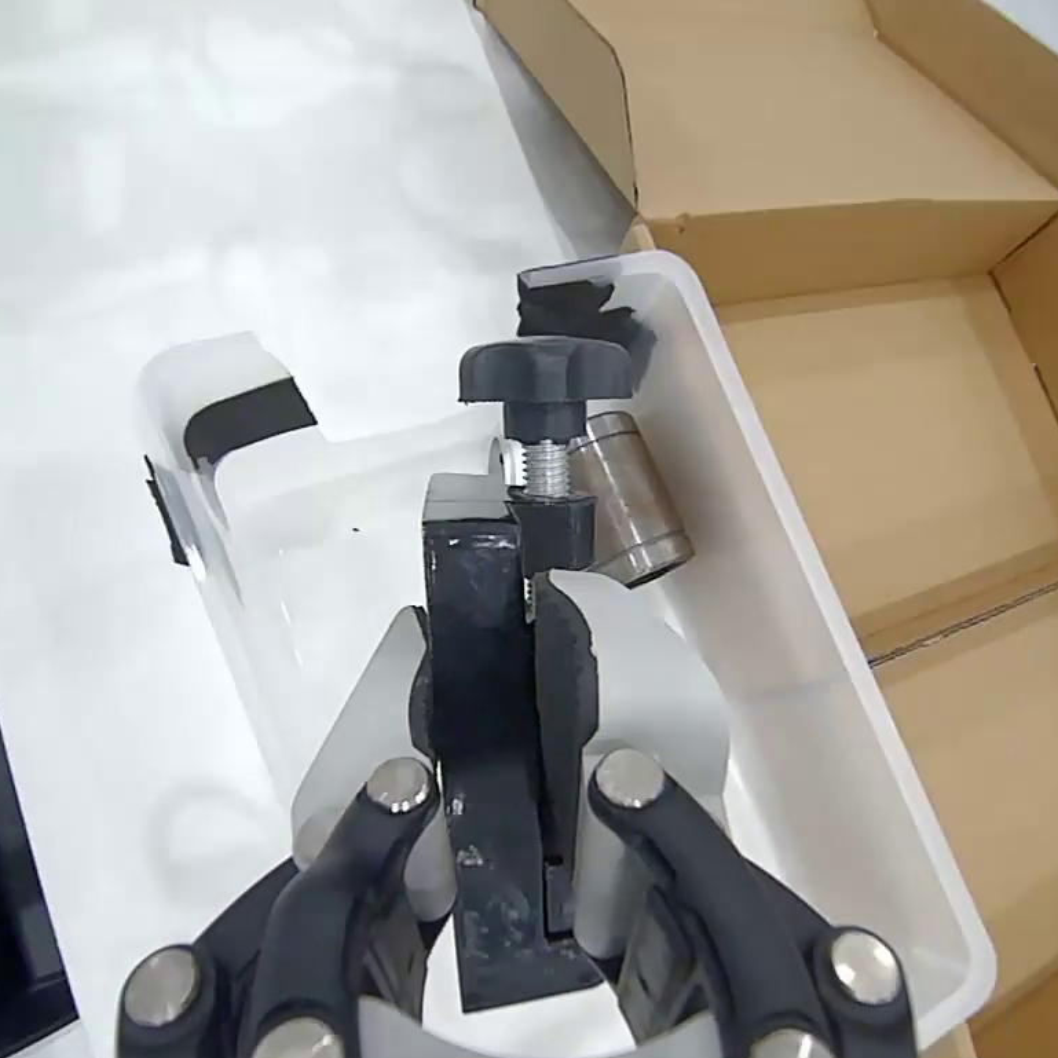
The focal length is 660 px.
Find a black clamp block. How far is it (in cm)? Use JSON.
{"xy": [491, 750], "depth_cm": 12.1}
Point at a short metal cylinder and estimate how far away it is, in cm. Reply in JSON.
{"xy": [636, 515], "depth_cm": 27.2}
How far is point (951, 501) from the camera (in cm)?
38.5
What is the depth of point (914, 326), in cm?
40.4
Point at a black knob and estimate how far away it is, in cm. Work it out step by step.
Pixel: (546, 370)
Edge pixels: (547, 337), (547, 438)
Span in pixels = 438 - 337 = 101 px
Real span ≈ 1.9 cm
Depth = focal length · real span / span in pixels = 660 · 1.9 / 101 = 12.4 cm
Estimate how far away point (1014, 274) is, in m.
0.422
